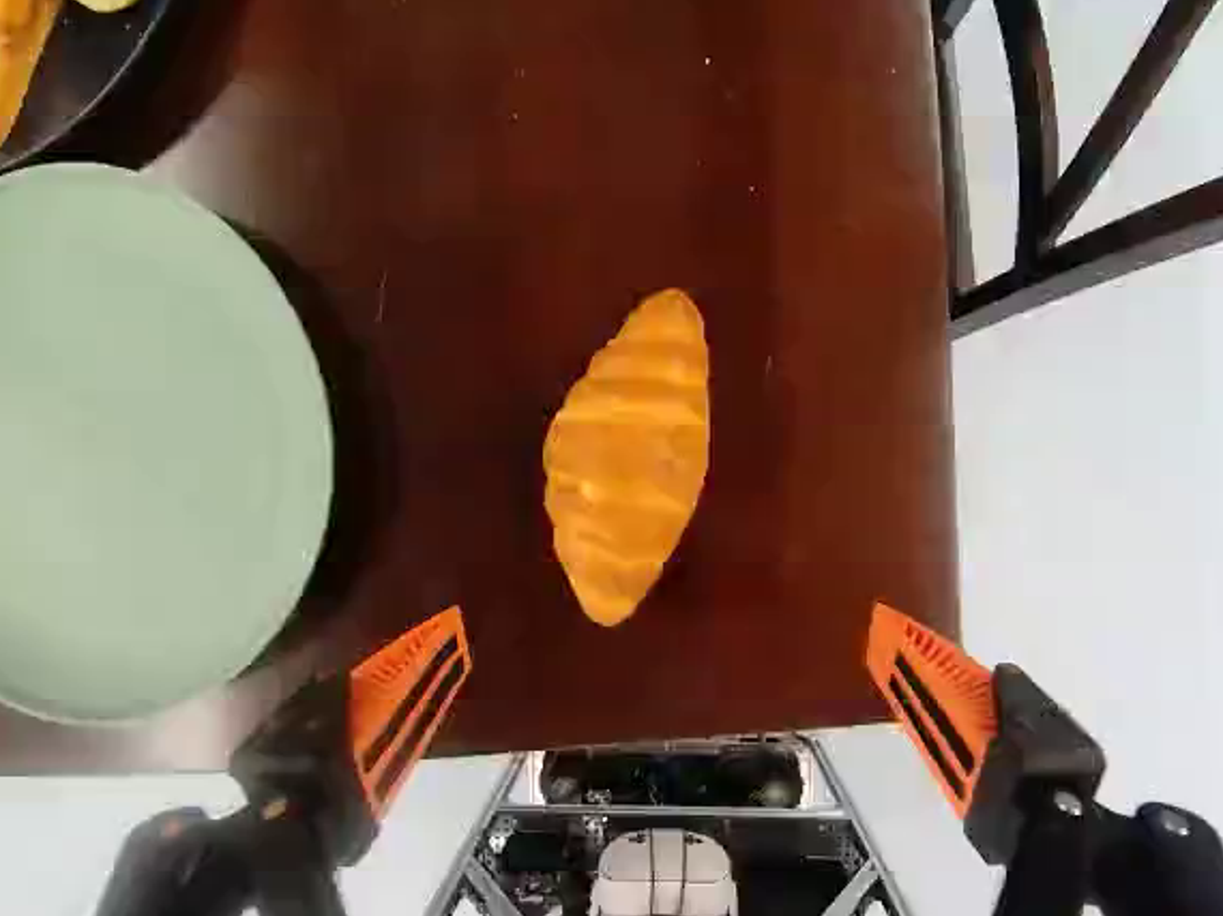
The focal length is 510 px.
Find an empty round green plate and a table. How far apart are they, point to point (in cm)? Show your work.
Empty round green plate: at (131, 438), depth ≈ 22.5 cm
Table: at (816, 367), depth ≈ 23.1 cm
Offset in the image plane ≈ 31.2 cm
Depth offset = 23.1 - 22.5 = 0.6 cm
Total distance = √(offset in the image plane² + depth offset²) = √(31.2² + 0.6²) = 31.2 cm
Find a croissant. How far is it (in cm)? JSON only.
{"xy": [627, 458], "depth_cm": 19.4}
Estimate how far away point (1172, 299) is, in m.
0.91
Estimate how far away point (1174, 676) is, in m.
0.98
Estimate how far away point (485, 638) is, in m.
0.24
